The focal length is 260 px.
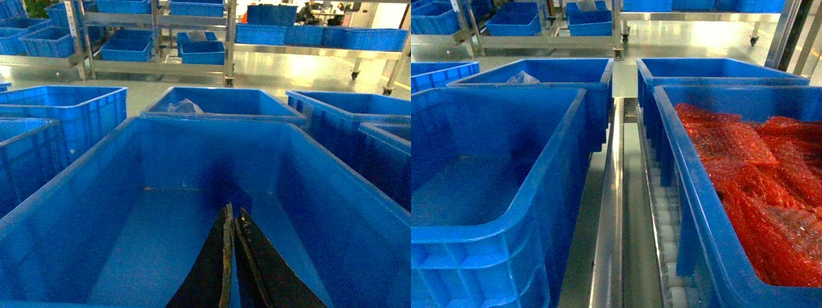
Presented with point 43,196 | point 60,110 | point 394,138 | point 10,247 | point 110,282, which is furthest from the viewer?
point 60,110

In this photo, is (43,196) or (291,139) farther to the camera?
(291,139)

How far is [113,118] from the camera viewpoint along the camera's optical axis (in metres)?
0.84

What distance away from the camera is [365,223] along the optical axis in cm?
25.8

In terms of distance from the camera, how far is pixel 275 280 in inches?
2.58

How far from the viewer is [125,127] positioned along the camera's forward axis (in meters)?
0.44

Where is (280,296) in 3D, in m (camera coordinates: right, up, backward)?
(0.016, -0.033, -0.061)

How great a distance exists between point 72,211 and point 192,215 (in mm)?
248

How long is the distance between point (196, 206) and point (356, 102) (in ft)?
2.66

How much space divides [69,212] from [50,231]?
1.35 inches

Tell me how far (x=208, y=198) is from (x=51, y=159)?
0.30m

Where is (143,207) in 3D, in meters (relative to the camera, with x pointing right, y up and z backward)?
(-0.130, -0.094, -0.493)

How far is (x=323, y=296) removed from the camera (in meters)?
0.33

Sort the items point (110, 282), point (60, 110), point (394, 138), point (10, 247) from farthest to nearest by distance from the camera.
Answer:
point (60, 110)
point (394, 138)
point (110, 282)
point (10, 247)

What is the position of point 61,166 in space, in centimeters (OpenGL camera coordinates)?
(-28.9, -1.4, -49.2)

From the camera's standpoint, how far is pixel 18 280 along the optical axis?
0.616 ft

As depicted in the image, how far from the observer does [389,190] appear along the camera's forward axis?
0.44m

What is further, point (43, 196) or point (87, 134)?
point (87, 134)

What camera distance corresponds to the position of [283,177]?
0.51 metres

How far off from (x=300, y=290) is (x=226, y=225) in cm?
3.1

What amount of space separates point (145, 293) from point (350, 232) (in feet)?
0.85

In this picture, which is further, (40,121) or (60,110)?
(60,110)

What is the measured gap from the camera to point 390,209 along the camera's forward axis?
0.747 feet
